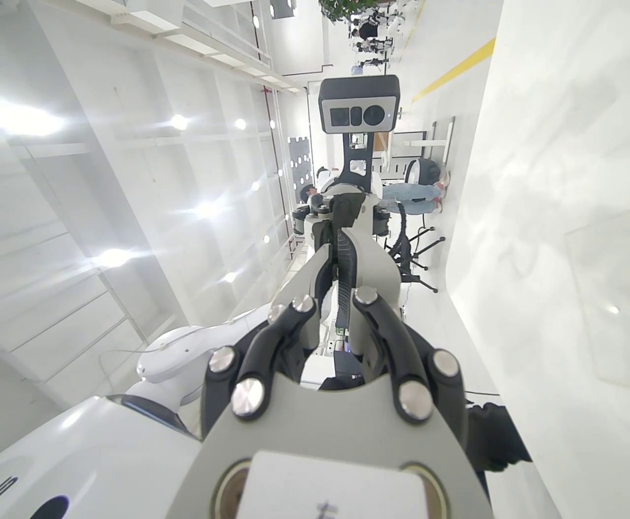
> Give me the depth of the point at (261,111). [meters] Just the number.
5.992
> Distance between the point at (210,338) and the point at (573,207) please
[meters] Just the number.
0.570
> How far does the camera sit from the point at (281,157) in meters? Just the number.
6.562
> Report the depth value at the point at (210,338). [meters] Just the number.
0.445
